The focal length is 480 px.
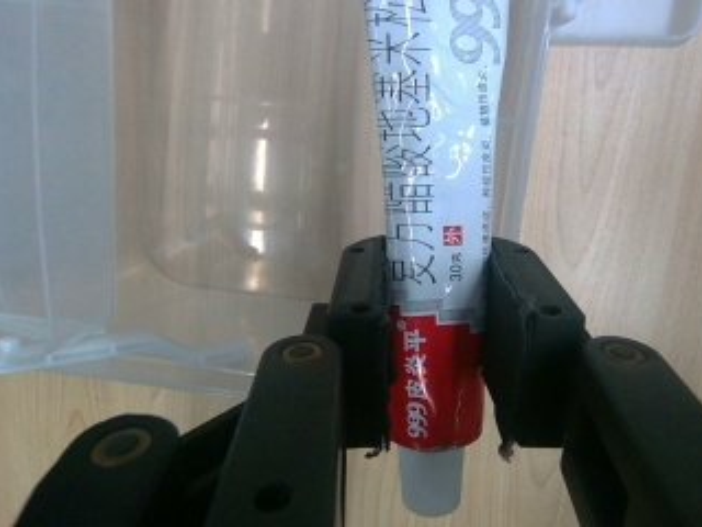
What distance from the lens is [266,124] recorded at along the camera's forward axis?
25.0cm

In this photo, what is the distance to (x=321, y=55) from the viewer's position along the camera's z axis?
0.781 ft

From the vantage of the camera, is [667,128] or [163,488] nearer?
[163,488]

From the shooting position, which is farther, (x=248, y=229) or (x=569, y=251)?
(x=248, y=229)

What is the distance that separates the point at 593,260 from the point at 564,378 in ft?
0.599

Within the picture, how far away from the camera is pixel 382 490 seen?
0.923 feet

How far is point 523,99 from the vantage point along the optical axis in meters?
0.225

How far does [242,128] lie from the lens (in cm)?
25.2

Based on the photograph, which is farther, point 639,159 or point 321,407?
point 639,159

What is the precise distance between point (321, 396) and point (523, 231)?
0.653 ft

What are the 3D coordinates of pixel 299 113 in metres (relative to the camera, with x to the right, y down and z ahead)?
(-0.026, -0.077, 0.245)

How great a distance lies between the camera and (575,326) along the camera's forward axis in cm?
7.3

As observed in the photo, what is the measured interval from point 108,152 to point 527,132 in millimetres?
218

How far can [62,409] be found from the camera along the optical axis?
307 millimetres

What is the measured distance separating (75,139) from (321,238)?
139 mm

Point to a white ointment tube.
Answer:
(433, 163)

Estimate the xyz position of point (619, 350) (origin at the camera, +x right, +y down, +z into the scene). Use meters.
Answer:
(0.042, 0.013, 0.070)

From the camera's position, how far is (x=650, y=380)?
63mm
